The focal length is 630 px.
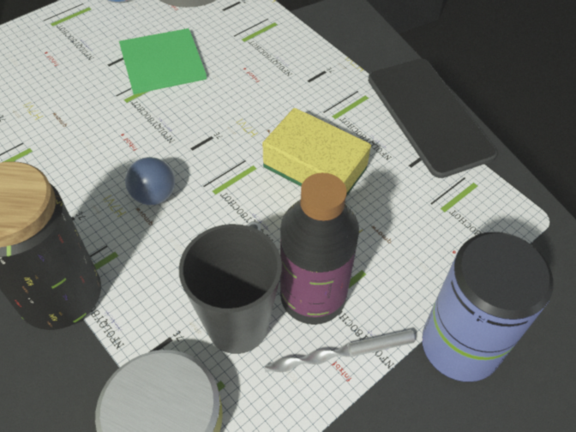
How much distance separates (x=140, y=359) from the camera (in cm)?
45.9

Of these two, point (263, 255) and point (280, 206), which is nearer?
point (263, 255)

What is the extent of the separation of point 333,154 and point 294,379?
0.668ft

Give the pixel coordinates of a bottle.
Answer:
(317, 250)

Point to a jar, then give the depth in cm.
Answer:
[27,243], 41.3 cm

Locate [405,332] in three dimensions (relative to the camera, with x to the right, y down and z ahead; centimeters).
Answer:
(9.4, 9.3, 49.9)

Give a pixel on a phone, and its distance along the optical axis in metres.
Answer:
[432, 118], 0.635 metres

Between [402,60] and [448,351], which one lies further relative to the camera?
[402,60]

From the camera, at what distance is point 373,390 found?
483 millimetres

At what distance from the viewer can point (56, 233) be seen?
427 mm

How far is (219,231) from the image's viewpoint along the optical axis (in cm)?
45.2

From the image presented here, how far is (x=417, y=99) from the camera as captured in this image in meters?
0.651

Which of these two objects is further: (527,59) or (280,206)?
(527,59)

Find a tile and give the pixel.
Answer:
(162, 61)

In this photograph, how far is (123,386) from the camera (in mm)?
448

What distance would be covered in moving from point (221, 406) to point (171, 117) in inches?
12.08

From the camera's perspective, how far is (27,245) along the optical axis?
41.3 cm

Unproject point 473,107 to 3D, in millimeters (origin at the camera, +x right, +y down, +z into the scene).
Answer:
(577, -337, 1916)

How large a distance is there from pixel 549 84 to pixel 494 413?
1756 mm

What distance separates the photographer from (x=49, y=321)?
491mm

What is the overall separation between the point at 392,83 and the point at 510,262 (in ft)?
1.020
